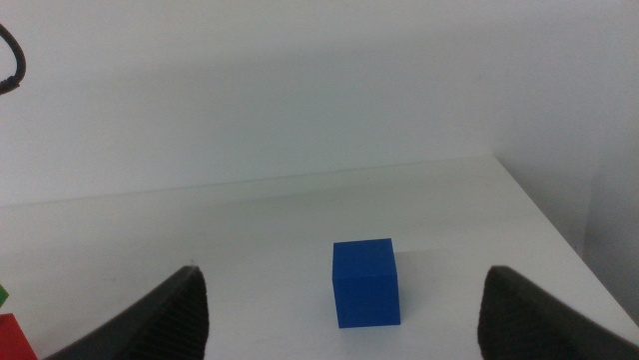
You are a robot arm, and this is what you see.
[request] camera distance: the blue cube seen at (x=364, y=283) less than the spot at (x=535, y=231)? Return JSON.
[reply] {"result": true}
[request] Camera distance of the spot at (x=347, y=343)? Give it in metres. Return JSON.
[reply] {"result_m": 0.357}
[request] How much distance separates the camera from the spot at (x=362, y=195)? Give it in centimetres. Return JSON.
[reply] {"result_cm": 58.3}
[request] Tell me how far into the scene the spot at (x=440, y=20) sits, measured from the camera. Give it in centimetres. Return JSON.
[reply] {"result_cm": 58.0}
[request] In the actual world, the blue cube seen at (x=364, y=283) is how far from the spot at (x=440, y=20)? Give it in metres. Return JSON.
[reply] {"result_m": 0.388}
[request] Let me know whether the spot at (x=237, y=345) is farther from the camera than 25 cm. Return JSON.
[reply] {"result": true}
